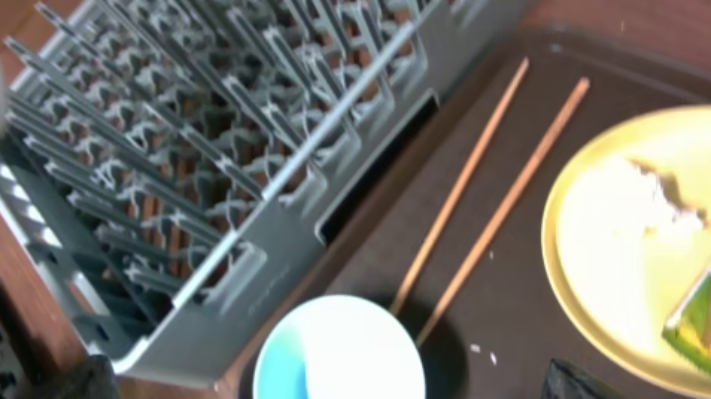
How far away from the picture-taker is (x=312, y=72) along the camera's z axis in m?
0.462

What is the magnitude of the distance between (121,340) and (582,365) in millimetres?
328

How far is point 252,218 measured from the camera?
320 mm

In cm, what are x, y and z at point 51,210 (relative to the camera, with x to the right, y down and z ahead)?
(-30.2, 1.1, 45.8)

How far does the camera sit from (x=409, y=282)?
1.200 ft

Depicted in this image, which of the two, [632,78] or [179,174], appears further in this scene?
[179,174]

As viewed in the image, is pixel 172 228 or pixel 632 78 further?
pixel 172 228

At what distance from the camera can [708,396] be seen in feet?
0.901

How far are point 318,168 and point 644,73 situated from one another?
0.813 feet

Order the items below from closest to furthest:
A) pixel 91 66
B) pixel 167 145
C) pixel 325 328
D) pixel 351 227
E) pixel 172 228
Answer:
pixel 325 328 → pixel 351 227 → pixel 172 228 → pixel 167 145 → pixel 91 66

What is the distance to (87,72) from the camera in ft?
1.890

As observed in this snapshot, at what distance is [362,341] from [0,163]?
417 mm

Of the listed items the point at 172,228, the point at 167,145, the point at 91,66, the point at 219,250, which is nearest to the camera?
the point at 219,250

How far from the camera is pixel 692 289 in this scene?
30.2cm

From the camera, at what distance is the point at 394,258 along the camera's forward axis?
0.380 metres

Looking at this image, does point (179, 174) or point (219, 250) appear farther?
point (179, 174)

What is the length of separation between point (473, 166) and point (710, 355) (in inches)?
7.47

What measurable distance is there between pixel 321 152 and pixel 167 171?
21.3 cm

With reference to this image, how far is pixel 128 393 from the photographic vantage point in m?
0.413

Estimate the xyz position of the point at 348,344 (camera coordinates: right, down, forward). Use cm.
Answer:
(-0.6, 10.8, 35.5)

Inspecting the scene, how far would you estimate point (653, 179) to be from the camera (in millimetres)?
337

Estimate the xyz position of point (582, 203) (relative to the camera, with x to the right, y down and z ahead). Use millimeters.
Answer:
(156, 3, 345)

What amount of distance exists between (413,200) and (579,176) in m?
0.119
